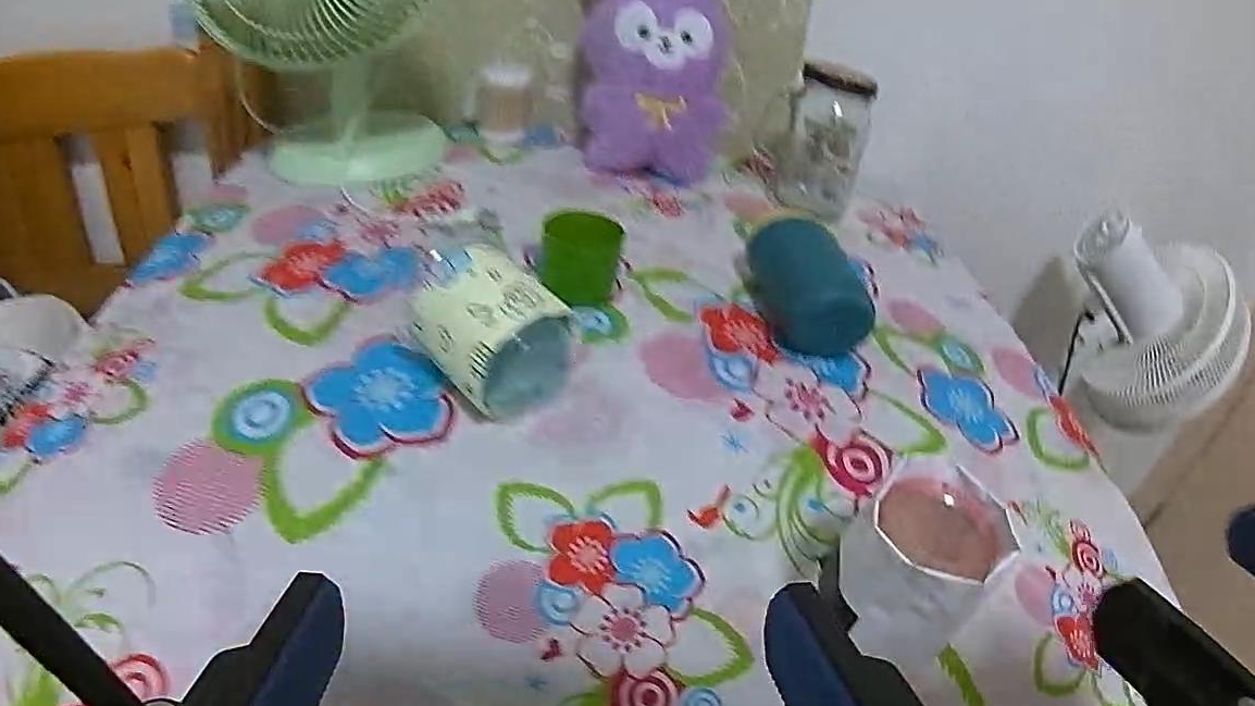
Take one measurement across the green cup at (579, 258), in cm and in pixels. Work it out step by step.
True size ≈ 4.9 cm
Opposite edges: (540, 253), (619, 264)
Apparent size = √((619 - 540)² + (264 - 253)²) = 80 px
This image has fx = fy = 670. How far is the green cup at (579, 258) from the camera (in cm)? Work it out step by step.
Depth = focal length · true size / apparent size = 670 · 4.9 / 80 = 41.0 cm
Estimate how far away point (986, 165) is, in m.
0.648
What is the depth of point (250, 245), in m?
0.447
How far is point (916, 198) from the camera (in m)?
0.687
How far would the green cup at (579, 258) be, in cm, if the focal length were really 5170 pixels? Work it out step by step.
Depth = focal length · true size / apparent size = 5170 · 4.9 / 80 = 316.7 cm
